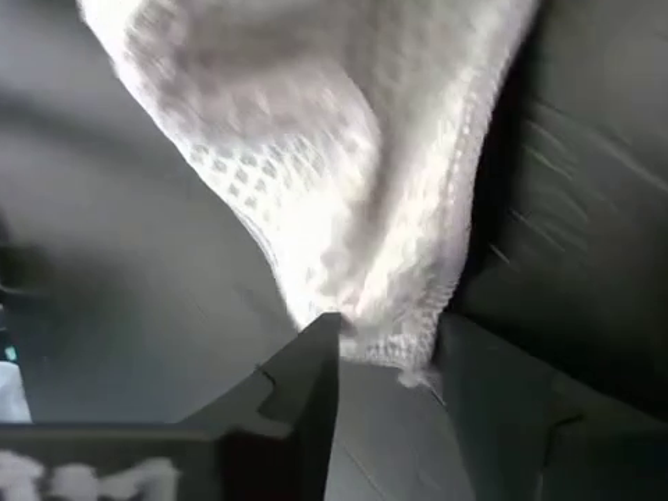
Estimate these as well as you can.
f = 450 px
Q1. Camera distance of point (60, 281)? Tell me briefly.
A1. 9.7 inches, roughly.

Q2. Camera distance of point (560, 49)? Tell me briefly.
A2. 3.5 inches, roughly.

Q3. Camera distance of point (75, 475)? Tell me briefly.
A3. 1.4 inches, roughly.

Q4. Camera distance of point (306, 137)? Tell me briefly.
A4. 4.6 inches, roughly.

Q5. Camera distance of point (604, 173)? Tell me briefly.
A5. 3.4 inches, roughly.

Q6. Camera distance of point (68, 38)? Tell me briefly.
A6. 9.2 inches, roughly.

